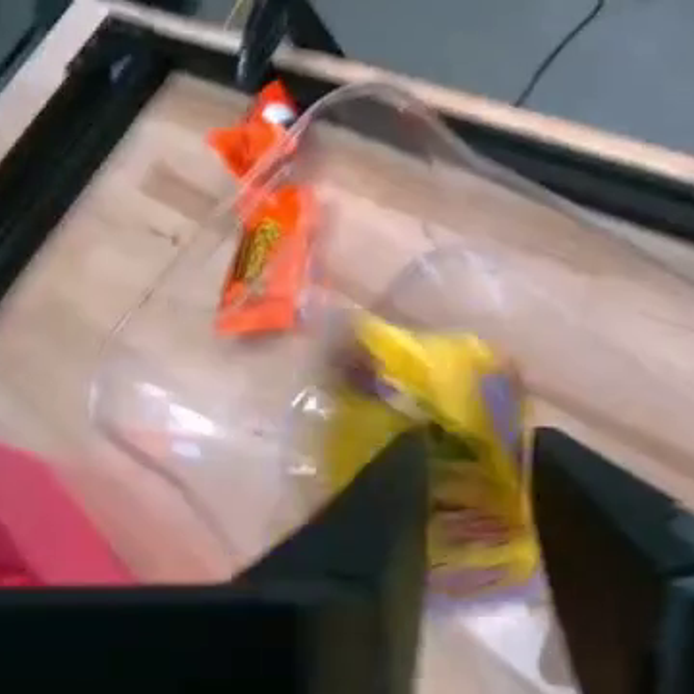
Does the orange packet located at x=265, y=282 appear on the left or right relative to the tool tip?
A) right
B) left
B
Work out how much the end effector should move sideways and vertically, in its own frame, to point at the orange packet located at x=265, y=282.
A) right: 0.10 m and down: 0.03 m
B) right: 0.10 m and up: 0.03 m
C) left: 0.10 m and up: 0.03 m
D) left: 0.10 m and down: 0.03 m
D
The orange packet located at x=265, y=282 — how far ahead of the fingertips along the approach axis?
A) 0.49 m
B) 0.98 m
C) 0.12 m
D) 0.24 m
D
